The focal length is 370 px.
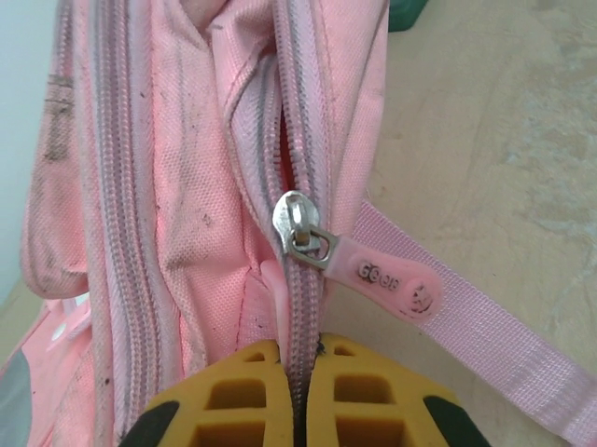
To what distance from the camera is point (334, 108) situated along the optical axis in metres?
0.089

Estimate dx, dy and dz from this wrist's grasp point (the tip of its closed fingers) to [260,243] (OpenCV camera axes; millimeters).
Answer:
(-10, -28, 2)

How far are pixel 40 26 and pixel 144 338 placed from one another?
649 millimetres

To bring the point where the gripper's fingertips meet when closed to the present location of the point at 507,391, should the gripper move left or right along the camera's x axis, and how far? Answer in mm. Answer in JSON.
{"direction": "right", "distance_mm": 83}

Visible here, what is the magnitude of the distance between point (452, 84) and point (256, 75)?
0.756 feet

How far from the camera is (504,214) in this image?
0.676 feet

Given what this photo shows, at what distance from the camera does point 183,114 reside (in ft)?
0.311

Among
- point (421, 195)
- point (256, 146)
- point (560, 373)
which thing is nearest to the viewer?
point (256, 146)

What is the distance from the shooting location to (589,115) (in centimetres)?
20.8

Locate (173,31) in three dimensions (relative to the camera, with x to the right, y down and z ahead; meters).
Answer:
(-0.032, -0.051, 0.096)

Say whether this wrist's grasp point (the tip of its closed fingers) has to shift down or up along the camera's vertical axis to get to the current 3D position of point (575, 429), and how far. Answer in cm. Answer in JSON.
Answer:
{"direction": "down", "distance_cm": 4.7}

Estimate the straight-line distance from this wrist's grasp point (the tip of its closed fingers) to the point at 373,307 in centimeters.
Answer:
13.5

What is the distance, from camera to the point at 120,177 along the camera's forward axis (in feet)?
0.302

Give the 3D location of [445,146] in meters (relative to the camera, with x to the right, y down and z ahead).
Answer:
(0.103, -0.051, 0.248)

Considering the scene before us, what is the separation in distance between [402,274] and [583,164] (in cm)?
18.3

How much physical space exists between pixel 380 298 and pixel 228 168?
0.163 ft

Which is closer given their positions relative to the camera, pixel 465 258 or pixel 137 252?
pixel 137 252

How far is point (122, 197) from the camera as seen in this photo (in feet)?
0.302

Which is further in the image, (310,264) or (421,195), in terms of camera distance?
(421,195)

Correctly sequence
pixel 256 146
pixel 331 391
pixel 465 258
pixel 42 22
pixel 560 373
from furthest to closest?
1. pixel 42 22
2. pixel 465 258
3. pixel 560 373
4. pixel 256 146
5. pixel 331 391

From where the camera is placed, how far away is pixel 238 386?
72 mm

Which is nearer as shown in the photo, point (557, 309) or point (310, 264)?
point (310, 264)

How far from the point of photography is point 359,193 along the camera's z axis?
9.6cm

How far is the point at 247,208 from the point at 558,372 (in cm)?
13.5

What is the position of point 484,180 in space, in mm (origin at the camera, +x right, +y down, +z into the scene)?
(117, -25, 222)

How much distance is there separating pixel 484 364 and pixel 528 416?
0.147 feet

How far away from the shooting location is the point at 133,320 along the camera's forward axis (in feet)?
0.301
